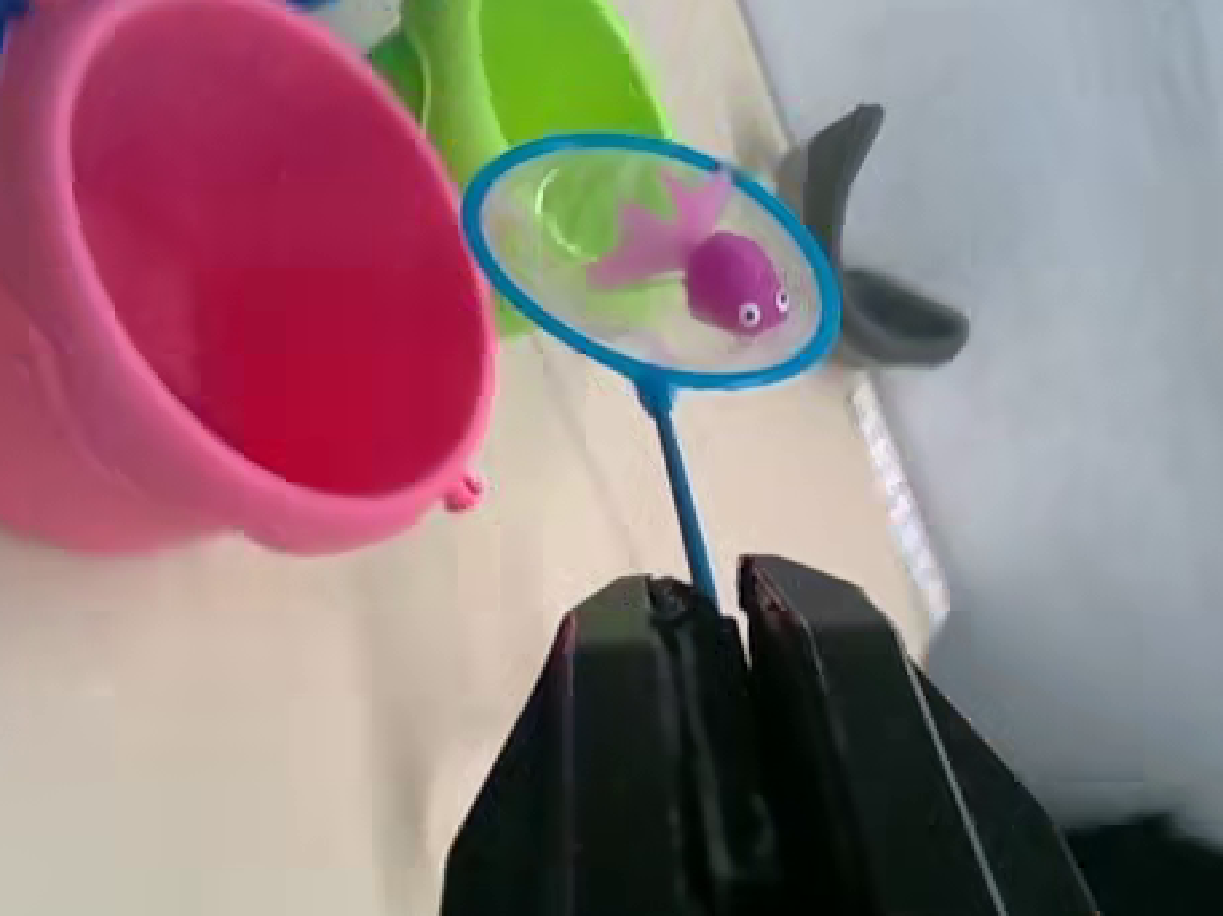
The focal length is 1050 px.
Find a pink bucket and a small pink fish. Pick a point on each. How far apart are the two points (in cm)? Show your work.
Pink bucket: at (185, 312), depth ≈ 26.6 cm
Small pink fish: at (731, 285), depth ≈ 21.9 cm
Gap across the image ≈ 13.5 cm
Depth gap = 26.6 - 21.9 = 4.7 cm
Straight-line distance = √(gap across the image² + depth gap²) = √(13.5² + 4.7²) = 14.3 cm
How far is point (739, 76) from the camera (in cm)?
69.6
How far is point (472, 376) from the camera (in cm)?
25.3
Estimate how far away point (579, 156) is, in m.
0.23
